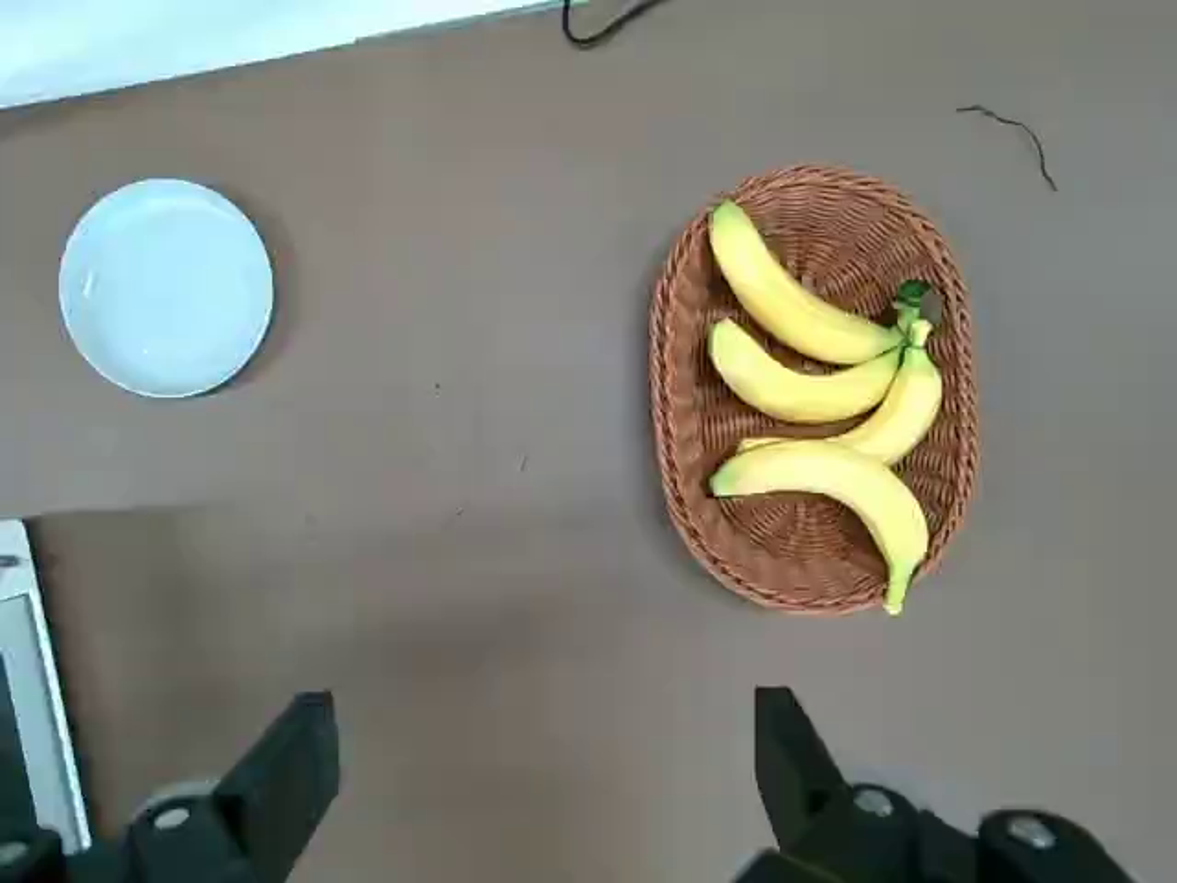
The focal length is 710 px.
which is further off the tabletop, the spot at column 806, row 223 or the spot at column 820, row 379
The spot at column 820, row 379 is higher.
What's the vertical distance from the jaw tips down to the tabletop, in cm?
The drop is 46.0 centimeters.
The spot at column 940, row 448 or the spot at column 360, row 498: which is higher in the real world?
The spot at column 940, row 448 is higher.
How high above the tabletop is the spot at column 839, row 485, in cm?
Its height is 6.9 centimeters.
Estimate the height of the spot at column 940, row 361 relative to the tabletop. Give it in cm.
Its height is 4.6 centimeters.
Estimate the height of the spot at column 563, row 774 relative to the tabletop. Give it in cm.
It's 0.0 centimeters up.
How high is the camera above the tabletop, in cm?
The camera is at 61.4 centimeters.
